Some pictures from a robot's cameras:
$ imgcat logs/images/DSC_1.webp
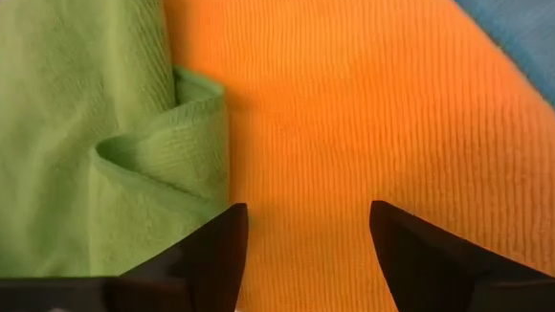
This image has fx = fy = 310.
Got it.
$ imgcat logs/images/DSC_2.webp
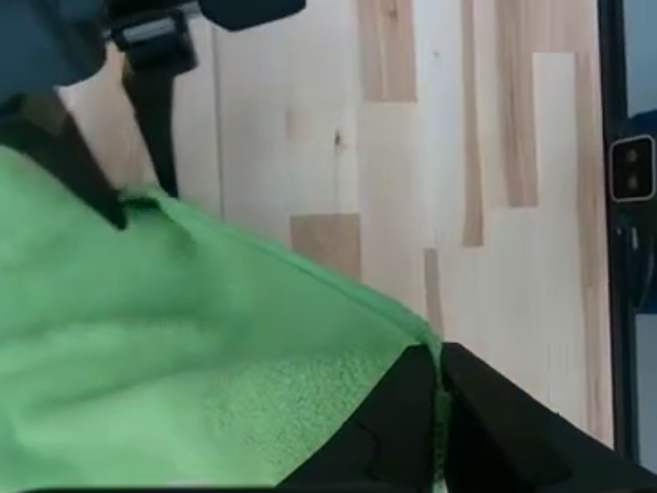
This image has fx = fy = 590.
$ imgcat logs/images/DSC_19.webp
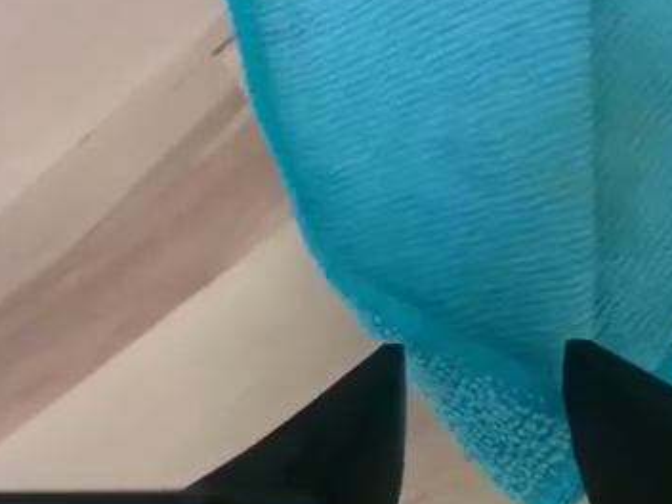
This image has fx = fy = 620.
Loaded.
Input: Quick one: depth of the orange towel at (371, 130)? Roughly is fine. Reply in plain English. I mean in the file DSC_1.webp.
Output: I'd estimate 112 mm.
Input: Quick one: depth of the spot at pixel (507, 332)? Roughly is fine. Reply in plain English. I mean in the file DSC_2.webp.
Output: It's about 411 mm away.
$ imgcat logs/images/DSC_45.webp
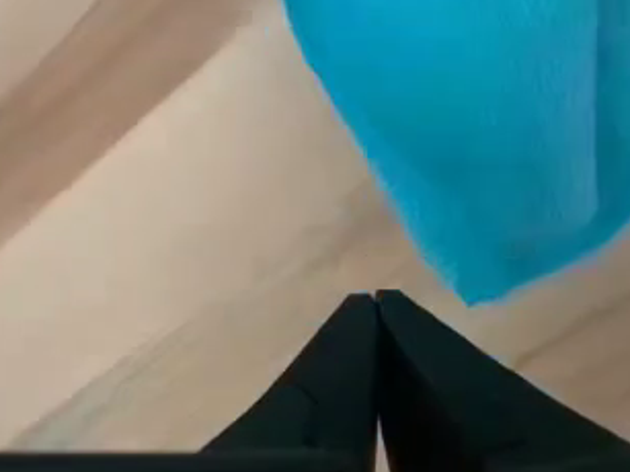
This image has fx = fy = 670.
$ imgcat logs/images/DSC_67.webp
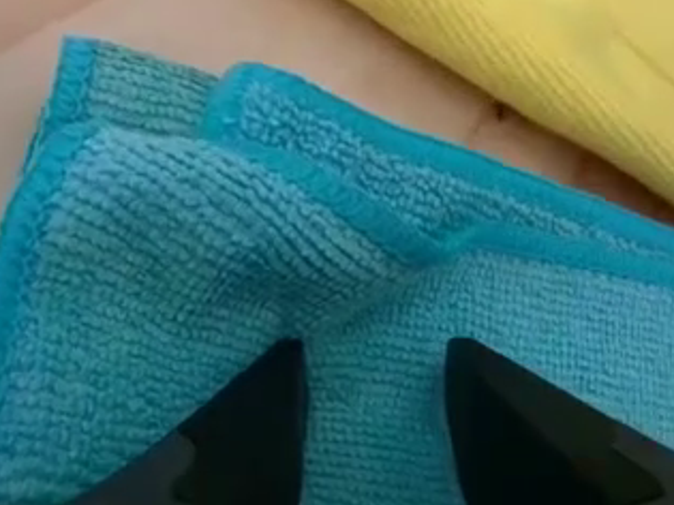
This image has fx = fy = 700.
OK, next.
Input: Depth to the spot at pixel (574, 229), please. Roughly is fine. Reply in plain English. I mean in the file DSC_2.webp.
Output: Looks like 421 mm.
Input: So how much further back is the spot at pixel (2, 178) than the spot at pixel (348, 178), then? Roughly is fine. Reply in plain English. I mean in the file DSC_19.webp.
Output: I'd say 28 mm.
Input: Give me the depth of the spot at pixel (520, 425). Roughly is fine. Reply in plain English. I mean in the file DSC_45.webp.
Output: The spot at pixel (520, 425) sits about 63 mm away.
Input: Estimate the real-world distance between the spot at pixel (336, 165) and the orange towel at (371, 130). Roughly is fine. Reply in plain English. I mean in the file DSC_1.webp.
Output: About 18 mm.
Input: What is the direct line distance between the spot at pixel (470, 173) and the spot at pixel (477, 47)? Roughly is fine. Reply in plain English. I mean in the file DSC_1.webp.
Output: Roughly 41 mm in a straight line.
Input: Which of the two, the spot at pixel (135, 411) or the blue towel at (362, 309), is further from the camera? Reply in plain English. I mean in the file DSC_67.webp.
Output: the blue towel at (362, 309)
